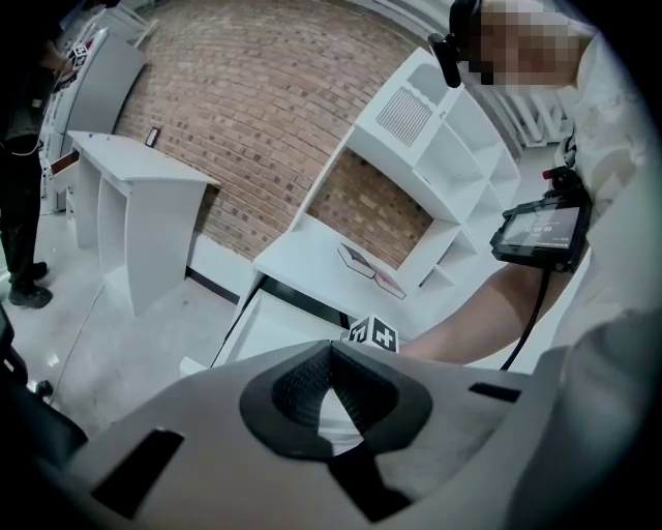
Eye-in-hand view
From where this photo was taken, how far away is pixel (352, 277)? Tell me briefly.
It's 60cm away.
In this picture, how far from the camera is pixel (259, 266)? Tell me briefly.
Around 31cm.
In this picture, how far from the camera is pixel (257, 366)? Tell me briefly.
6cm, roughly.
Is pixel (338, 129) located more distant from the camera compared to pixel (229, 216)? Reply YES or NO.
NO
